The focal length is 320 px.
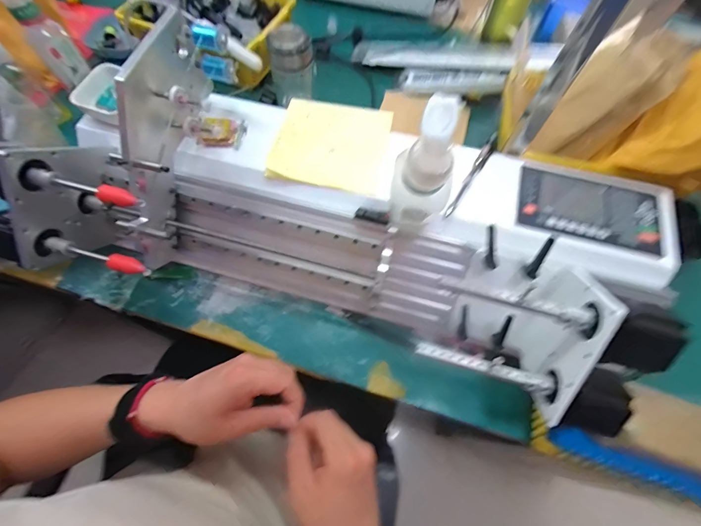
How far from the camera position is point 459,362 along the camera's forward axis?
1.128 feet

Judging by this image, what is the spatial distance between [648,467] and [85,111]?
0.929 m

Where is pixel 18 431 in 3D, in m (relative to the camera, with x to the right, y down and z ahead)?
(-0.367, 0.186, 0.359)

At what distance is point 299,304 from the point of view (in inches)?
19.59

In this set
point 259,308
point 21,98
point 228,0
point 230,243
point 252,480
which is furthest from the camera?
point 228,0

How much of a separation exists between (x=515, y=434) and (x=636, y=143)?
0.472 meters

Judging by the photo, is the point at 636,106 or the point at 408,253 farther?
the point at 636,106

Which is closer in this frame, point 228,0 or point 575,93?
point 575,93

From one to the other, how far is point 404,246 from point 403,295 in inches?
2.90

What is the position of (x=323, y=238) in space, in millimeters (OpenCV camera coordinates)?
(-35, -31, 421)

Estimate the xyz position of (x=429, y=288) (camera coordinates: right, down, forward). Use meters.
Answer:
(0.105, 0.033, 0.431)

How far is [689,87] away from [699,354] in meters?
0.402

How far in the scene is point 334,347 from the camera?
47.2cm

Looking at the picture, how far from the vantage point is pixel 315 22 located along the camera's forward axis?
81.9cm

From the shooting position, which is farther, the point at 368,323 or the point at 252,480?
the point at 368,323

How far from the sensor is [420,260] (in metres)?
0.418

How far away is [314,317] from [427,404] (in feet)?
0.649

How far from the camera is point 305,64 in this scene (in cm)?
53.2

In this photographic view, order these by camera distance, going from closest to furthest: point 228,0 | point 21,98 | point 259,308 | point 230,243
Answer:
point 230,243, point 259,308, point 21,98, point 228,0

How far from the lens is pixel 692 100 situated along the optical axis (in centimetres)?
45.3

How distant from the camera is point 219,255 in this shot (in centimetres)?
49.6

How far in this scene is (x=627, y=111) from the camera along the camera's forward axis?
474 mm

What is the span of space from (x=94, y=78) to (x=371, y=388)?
0.679m
